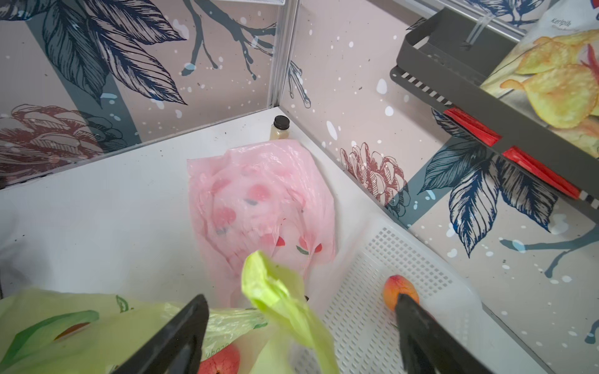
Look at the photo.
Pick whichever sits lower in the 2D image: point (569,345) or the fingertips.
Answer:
Point (569,345)
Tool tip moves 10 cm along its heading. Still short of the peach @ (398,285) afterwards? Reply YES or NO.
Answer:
YES
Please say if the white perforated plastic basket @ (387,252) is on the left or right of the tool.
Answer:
Right
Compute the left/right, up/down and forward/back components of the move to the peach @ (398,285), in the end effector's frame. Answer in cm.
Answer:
Right: 19.3 cm; down: 26.8 cm; forward: 23.2 cm
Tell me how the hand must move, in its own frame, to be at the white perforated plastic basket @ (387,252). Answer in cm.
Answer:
Right: 19.6 cm; down: 25.5 cm; forward: 30.4 cm
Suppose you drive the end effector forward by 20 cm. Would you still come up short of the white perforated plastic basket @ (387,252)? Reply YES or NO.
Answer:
YES
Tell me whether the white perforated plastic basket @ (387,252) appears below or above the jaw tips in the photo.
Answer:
Above
